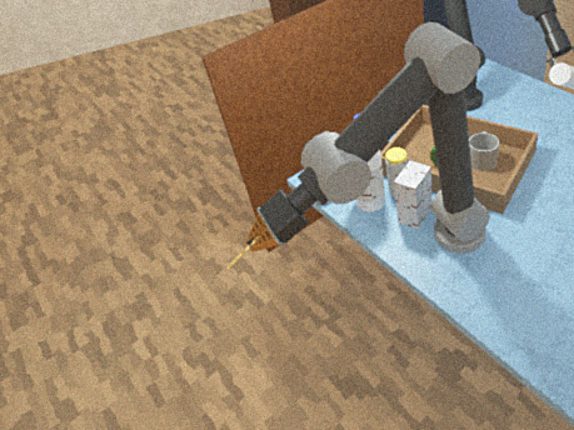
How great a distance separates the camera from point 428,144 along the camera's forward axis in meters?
1.721

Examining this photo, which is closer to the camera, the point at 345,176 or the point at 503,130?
the point at 345,176

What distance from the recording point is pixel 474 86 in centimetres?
176.3

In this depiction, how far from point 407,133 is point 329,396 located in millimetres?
940

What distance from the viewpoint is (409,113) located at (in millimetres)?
1038

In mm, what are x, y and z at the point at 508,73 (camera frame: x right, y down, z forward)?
(835, -534, 1917)

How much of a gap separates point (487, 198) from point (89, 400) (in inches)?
62.31

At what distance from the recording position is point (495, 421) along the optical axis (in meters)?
1.733

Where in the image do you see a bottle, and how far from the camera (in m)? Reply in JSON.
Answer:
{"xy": [569, 76], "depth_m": 1.383}

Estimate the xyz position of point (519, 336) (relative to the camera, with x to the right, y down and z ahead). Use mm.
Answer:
(530, 279, 1208)

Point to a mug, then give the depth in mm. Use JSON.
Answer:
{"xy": [484, 158], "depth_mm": 1549}

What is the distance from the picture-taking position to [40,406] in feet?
7.073

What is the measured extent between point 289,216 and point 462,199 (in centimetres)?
46.9

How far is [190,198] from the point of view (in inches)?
109.98

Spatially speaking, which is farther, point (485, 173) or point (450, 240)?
point (485, 173)

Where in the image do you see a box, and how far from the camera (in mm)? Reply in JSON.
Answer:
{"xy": [413, 194], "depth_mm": 1396}

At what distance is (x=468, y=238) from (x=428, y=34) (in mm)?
580

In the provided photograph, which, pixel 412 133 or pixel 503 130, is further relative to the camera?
pixel 412 133

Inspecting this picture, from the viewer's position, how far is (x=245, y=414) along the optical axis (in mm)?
1951

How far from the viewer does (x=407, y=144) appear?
1.742 m
